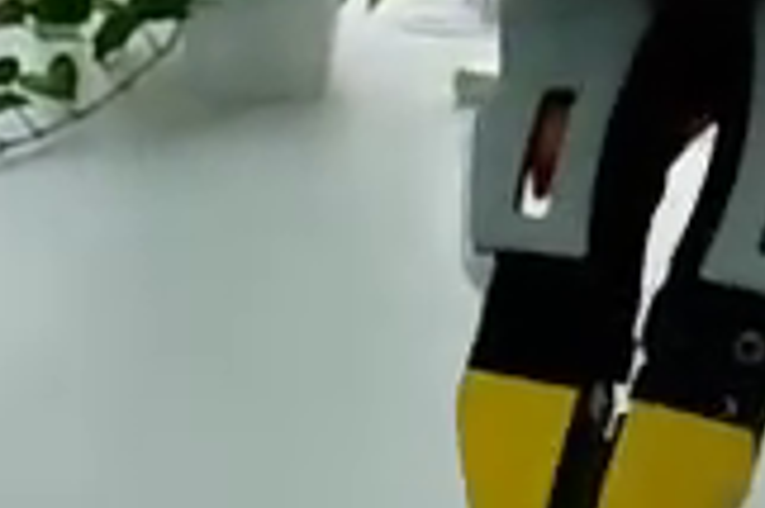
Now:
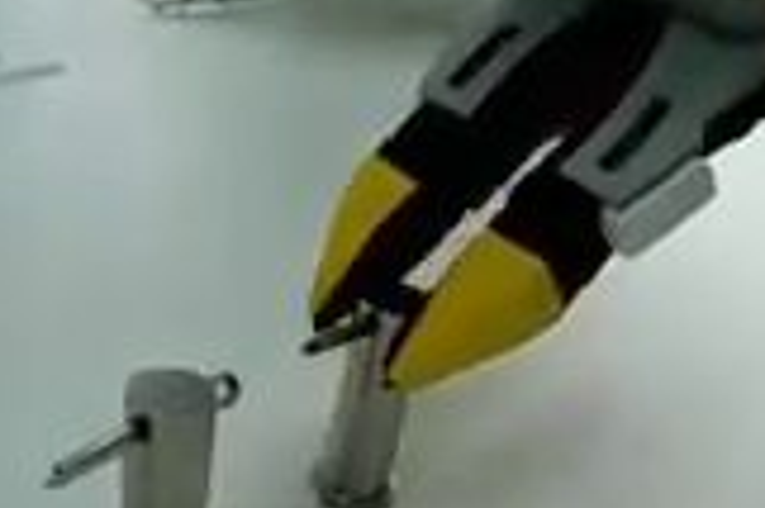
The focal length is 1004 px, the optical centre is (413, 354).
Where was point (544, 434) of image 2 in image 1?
out of view
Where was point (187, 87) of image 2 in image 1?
[32, 242]
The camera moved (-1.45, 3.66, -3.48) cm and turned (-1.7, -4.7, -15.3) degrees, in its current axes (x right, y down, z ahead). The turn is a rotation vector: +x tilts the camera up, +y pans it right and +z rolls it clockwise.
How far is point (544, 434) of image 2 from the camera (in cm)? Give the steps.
In image 1: out of view, so can't triangulate
Depth ≈ 34.2 cm
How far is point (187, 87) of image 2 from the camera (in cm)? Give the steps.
In image 1: (32, 242)
Lens distortion: too large to triangulate
Depth ≈ 57.6 cm
